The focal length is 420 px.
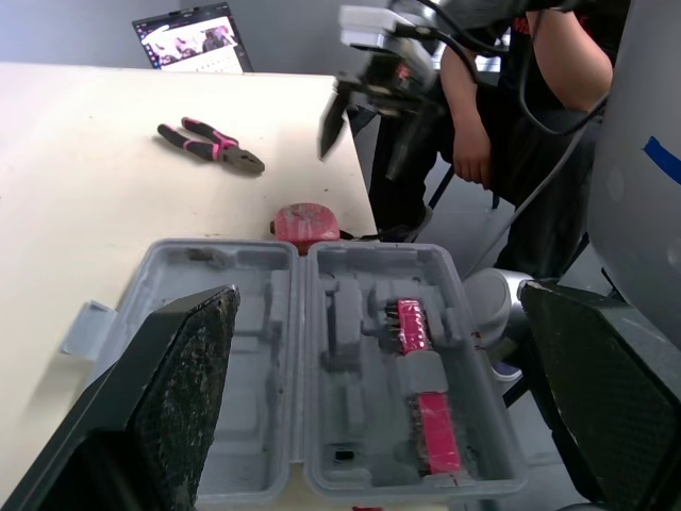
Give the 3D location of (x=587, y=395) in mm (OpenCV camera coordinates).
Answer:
(44, 25, 77)

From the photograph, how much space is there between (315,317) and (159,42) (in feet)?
2.665

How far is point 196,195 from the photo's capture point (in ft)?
1.383

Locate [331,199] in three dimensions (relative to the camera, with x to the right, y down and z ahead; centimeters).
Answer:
(-1.4, -5.9, 43.3)

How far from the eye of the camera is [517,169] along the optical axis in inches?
32.60

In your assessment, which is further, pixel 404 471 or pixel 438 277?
pixel 438 277

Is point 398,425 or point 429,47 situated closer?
point 398,425

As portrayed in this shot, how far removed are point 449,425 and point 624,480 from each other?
0.181 metres

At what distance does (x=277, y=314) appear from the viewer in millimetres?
296

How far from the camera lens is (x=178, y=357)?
2.68 inches

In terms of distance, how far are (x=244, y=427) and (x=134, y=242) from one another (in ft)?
0.670

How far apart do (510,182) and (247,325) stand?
712mm

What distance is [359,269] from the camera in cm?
34.3

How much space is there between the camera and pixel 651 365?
2.46 inches

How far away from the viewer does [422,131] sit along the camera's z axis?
34.8 cm

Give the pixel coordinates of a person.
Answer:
[531,108]

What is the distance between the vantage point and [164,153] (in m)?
0.478
